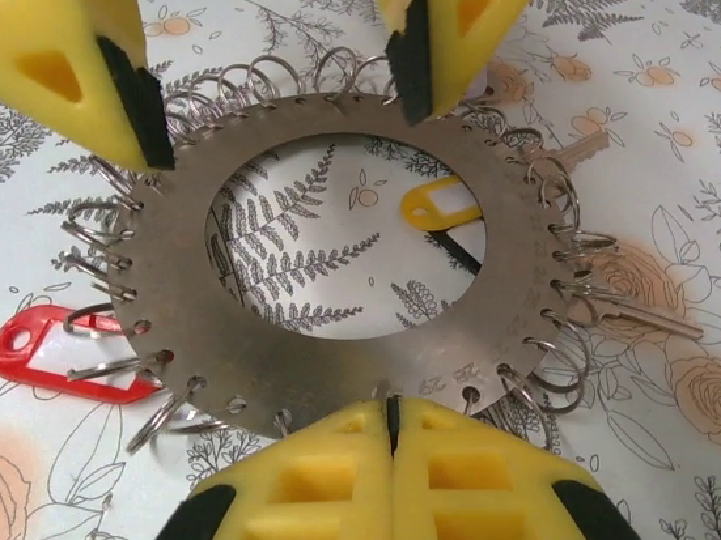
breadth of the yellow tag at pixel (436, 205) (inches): 1.0
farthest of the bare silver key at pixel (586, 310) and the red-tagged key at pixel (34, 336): bare silver key
